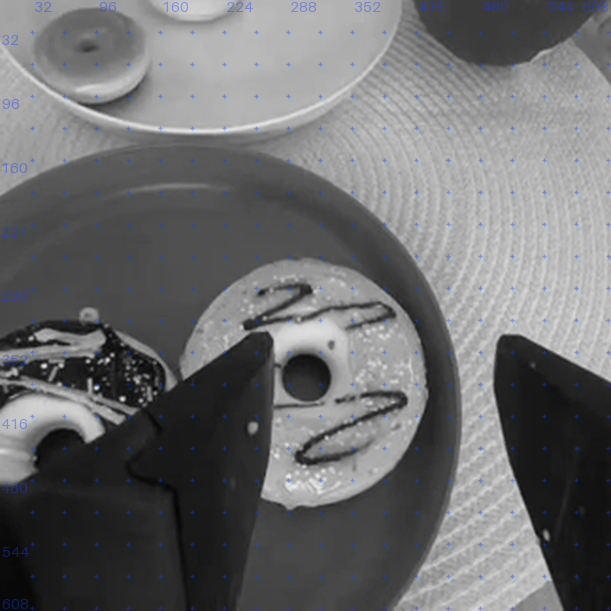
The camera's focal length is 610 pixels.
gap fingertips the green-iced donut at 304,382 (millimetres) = 105
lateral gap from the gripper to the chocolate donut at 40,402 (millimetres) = left by 98
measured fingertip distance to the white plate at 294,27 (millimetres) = 245
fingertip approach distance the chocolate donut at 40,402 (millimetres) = 62
